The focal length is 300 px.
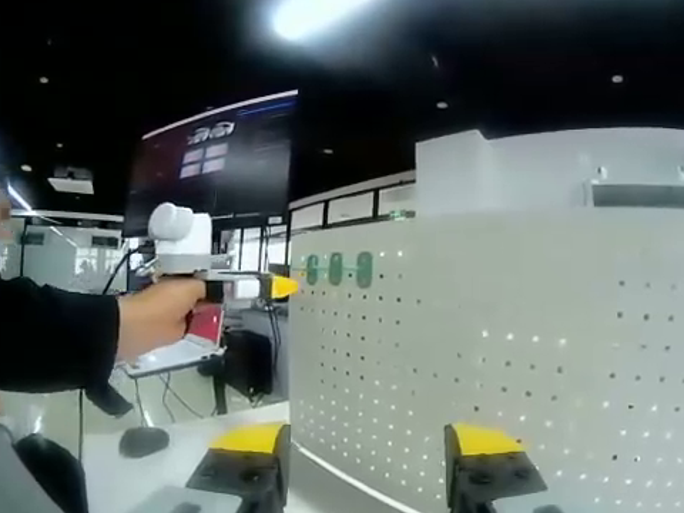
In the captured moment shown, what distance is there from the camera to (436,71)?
2.09m

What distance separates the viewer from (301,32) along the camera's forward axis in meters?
1.90

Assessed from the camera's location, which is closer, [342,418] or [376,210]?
[342,418]

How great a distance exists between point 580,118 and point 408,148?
1.94 metres

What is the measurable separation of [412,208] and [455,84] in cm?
183.1

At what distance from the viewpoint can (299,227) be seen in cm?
510.7

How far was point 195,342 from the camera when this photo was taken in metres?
0.73

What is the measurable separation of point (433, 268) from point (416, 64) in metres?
2.46

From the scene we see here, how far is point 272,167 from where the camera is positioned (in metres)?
0.66

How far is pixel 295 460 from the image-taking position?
408 millimetres

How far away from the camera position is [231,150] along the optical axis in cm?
69.5

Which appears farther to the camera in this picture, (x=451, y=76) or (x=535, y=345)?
(x=451, y=76)

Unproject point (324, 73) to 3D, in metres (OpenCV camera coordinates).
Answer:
(-0.183, -1.662, 2.358)

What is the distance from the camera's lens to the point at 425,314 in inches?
11.88

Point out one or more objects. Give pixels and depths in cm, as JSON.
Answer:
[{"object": "dark monitor", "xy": [208, 163], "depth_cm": 71.1}]

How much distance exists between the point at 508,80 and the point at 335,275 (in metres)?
2.50

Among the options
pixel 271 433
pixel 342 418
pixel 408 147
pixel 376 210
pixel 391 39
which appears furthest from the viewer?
pixel 376 210

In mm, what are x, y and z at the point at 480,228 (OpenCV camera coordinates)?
(132, -29, 265)
